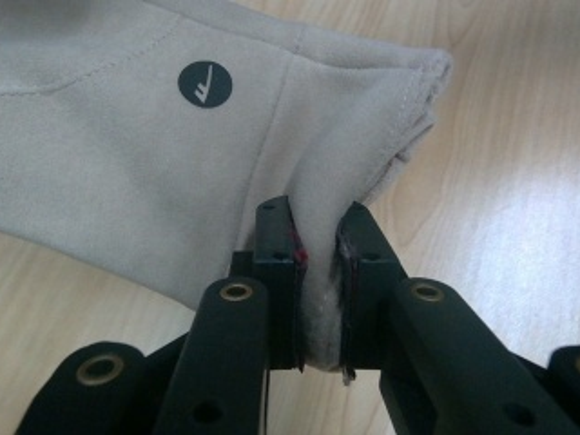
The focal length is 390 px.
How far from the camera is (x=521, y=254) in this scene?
19.0cm

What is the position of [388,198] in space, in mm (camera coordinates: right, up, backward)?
(52, 10, -211)

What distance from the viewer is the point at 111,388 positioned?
5.2cm

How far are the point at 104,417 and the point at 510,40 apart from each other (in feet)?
0.881

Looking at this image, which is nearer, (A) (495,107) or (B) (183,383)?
(B) (183,383)

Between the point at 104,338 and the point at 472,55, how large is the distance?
0.860ft

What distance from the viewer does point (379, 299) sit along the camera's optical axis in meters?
0.077

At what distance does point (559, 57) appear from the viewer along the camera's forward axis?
0.729 feet

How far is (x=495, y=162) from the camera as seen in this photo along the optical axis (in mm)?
208

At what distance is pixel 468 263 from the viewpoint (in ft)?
0.633

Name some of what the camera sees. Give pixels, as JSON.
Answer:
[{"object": "beige glove", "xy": [115, 136]}]

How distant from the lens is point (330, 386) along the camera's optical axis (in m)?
0.184

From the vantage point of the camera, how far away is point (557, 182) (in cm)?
19.9

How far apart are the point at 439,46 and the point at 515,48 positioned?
0.041 meters

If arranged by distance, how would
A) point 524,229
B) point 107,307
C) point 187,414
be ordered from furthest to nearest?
point 107,307, point 524,229, point 187,414

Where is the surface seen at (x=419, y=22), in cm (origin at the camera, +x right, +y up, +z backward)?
(8.0, 12.1, -24.7)

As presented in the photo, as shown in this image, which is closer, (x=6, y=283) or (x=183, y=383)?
(x=183, y=383)
